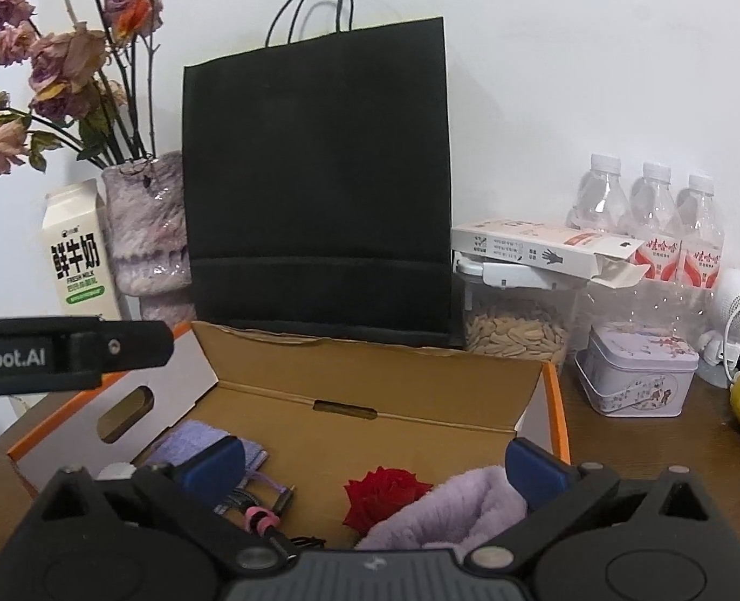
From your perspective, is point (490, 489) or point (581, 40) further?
point (581, 40)

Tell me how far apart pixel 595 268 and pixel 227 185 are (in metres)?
0.314

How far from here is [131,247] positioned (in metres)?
0.362

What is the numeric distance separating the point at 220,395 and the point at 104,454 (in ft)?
0.444

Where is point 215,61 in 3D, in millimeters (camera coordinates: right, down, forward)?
(-143, -228, 306)

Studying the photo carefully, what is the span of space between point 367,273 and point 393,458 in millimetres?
151

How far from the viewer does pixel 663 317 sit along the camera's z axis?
34.2cm

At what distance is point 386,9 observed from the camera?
1.146 feet

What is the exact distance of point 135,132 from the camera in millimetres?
322

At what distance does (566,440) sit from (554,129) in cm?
31.9

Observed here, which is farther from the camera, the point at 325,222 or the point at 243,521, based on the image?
the point at 325,222

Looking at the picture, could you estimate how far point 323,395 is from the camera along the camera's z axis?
34.3 cm

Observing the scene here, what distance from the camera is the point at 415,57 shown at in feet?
0.854

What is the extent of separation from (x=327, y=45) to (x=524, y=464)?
322mm

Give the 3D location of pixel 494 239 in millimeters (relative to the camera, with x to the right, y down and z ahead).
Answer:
(101, -51, 315)

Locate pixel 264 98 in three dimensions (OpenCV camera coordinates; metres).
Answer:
(-0.090, -0.177, 0.307)

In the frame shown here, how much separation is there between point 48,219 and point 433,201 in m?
0.409

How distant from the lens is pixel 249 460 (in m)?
0.263

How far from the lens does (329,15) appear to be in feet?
1.192

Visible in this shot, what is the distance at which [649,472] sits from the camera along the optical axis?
0.759ft

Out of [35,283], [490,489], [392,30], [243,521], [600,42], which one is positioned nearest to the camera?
[490,489]

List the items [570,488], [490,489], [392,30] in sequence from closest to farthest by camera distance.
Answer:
[570,488] < [490,489] < [392,30]

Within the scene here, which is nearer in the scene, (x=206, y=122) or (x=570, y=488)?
(x=570, y=488)
